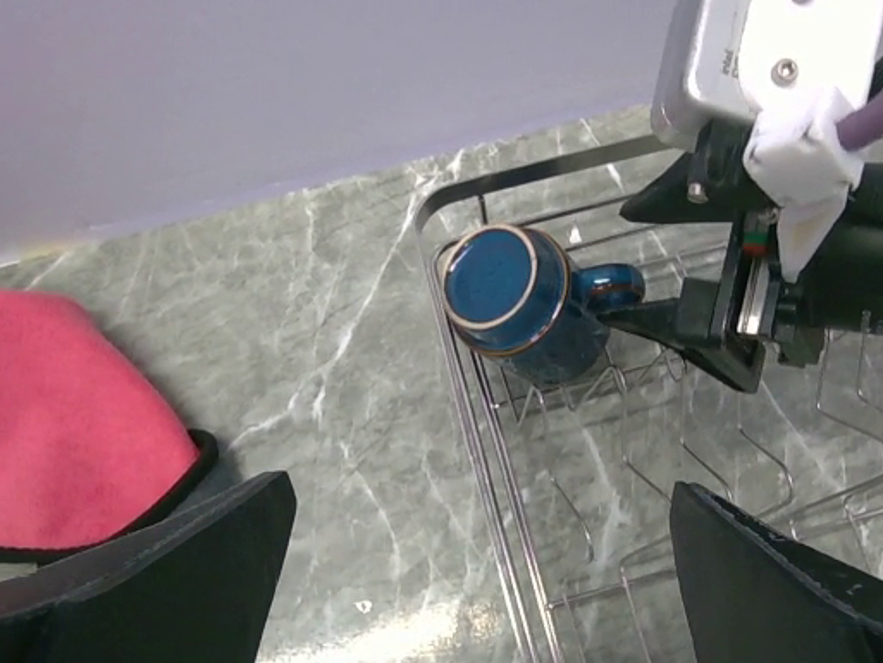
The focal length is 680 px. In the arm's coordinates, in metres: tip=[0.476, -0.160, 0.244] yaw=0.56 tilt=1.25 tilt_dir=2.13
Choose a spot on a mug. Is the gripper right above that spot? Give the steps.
Mug: pixel (522, 303)
Spot straight below the gripper: (504, 597)
Offset right in the image ≈ 0.009 m
Offset up in the image ≈ 0.112 m
Image right, in the arm's axes = (cos(yaw), sin(yaw)) = (cos(0.56), sin(0.56)) = (0.847, 0.531)
Image up, in the arm's axes = (-sin(yaw), cos(yaw)) = (-0.531, 0.847)
Move = offset right · image right + offset up · image up = 0.009 · (0.847, 0.531) + 0.112 · (-0.531, 0.847) = (-0.052, 0.100) m
Goal = tip + move = (0.476, -0.160) + (-0.052, 0.100) = (0.424, -0.060) m
Distance to move = √((-0.052)² + 0.100²) = 0.113 m
Lined up (within 0.02 m)? 0.113 ≥ 0.02, so no
